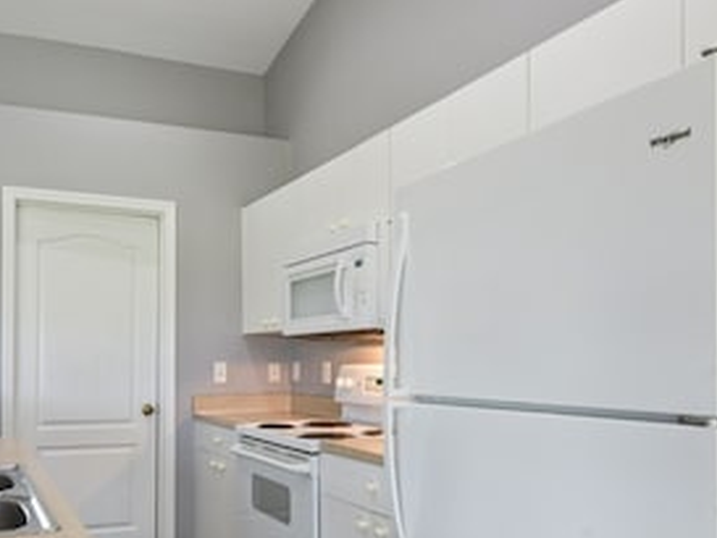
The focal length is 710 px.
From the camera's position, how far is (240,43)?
4.25m

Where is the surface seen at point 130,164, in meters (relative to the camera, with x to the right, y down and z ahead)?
(-1.24, -0.56, 3.71)

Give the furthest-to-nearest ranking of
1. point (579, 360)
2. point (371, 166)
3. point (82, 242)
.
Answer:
point (82, 242) → point (371, 166) → point (579, 360)

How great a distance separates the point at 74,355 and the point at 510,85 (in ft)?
8.19

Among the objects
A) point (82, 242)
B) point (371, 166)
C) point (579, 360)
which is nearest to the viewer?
point (579, 360)

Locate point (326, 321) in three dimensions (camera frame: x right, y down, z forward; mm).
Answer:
(-157, 231, 3063)

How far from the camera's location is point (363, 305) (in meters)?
2.77

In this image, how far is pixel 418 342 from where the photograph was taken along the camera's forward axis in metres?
1.83

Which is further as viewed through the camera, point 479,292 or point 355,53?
point 355,53

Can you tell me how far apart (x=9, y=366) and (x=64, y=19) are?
74.1 inches

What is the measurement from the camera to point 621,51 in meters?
2.03

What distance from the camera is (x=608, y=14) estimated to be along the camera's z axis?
2.08 m

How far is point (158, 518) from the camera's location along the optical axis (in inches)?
143

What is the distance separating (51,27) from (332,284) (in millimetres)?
2189

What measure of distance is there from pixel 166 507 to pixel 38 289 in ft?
4.44

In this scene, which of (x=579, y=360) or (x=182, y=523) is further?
(x=182, y=523)

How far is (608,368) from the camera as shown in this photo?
1.35 meters

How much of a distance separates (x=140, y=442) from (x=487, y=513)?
2.59m

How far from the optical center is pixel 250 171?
4109 millimetres

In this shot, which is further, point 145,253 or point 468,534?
point 145,253

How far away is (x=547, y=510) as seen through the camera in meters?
1.44

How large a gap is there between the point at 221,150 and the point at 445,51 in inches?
56.7

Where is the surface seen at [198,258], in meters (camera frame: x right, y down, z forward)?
(-0.91, -0.05, 3.88)
